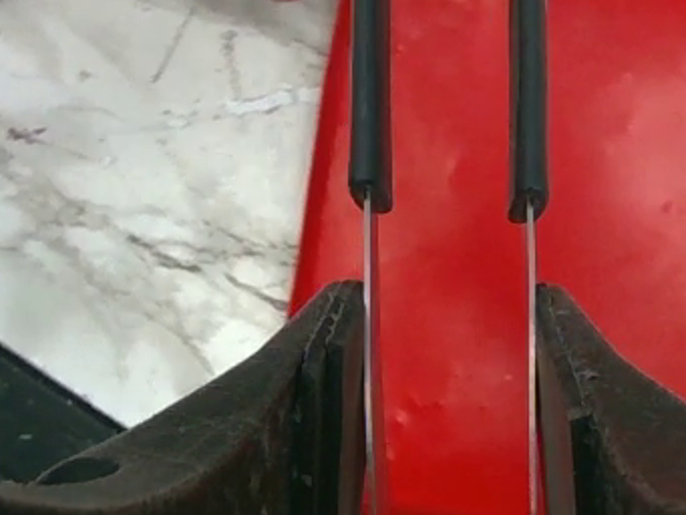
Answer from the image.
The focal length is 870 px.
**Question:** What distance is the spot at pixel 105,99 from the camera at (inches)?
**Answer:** Around 13.7 inches.

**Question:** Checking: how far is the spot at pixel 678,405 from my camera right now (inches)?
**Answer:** Roughly 3.5 inches from the viewpoint.

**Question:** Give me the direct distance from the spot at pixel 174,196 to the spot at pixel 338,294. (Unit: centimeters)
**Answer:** Around 22.3 centimeters, point to point.

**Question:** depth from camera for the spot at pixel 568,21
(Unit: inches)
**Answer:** Roughly 12.3 inches.

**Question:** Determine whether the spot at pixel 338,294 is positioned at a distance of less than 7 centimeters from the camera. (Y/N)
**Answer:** N

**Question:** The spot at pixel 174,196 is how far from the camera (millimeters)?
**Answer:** Its depth is about 350 millimeters.

